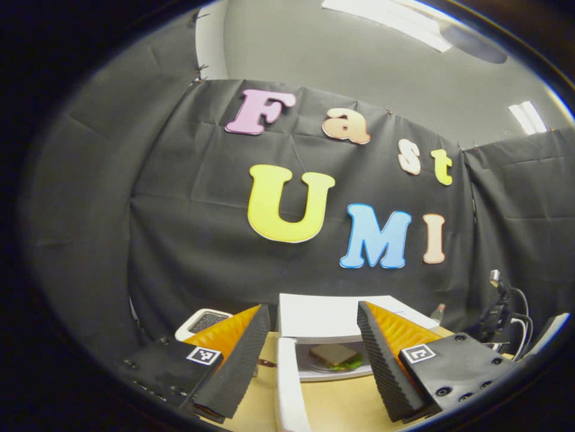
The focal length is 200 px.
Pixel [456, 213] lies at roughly 34.1 inches from the camera.
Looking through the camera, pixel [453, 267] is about 30.8 inches away.
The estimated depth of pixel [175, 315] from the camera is 24.7 inches.
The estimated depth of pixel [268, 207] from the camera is 29.4 inches.
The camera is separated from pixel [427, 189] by 34.3 inches.
